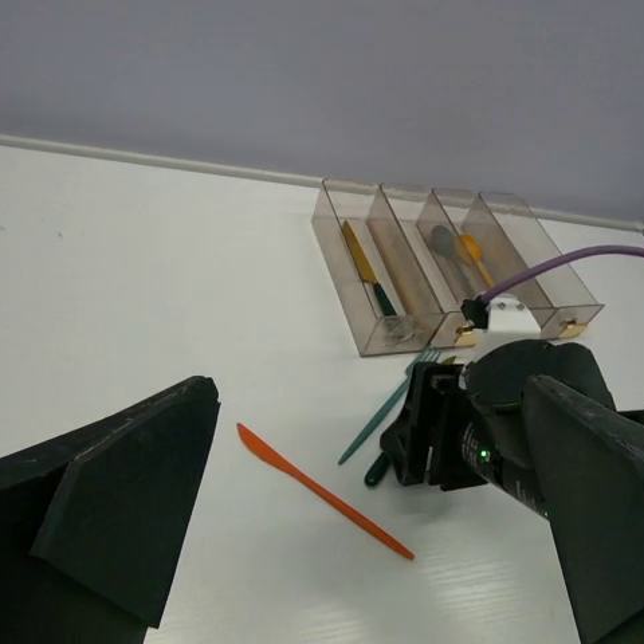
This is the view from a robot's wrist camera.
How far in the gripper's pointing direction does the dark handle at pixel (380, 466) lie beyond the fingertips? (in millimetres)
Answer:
120
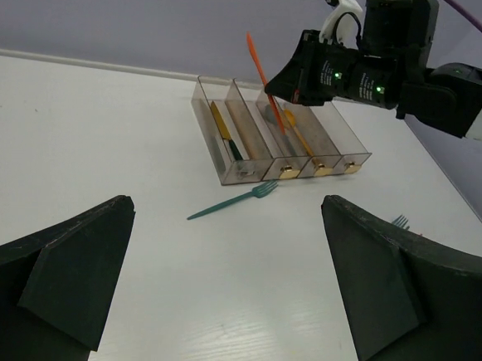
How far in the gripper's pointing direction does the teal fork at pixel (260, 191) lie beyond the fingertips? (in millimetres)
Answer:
245
